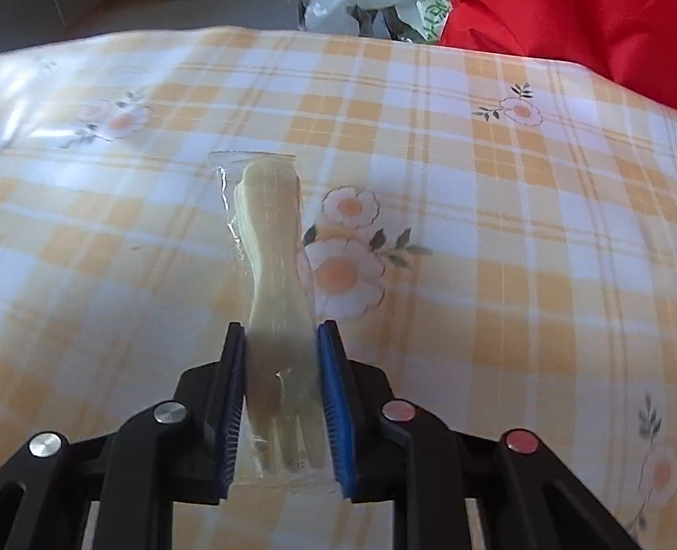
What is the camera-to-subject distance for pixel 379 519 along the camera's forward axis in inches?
4.73

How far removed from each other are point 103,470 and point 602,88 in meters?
0.357

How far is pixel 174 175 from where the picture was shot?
19.6 centimetres

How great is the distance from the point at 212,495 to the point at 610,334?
17.2cm

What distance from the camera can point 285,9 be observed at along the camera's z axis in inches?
52.21

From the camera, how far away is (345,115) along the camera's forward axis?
22.3cm

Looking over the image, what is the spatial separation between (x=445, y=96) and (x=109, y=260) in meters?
0.217

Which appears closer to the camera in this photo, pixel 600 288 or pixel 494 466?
pixel 494 466

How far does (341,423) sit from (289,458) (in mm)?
39

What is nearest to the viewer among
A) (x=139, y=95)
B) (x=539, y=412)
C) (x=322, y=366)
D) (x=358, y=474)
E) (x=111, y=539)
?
(x=111, y=539)

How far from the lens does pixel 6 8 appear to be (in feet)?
2.823

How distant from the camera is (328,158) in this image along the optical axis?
0.668 feet

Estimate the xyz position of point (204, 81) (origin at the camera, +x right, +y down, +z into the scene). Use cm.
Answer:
(-8.8, -13.0, 24.3)

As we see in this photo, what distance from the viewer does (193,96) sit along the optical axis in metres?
0.235

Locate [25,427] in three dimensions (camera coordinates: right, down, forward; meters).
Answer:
(-0.125, 0.068, 0.124)

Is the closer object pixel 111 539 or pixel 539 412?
pixel 111 539

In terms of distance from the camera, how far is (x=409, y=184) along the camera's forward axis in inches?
7.71

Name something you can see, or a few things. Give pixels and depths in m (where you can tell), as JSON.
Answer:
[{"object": "clear wrapper", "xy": [271, 235]}, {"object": "tablecloth", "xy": [545, 208], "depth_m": 0.191}]
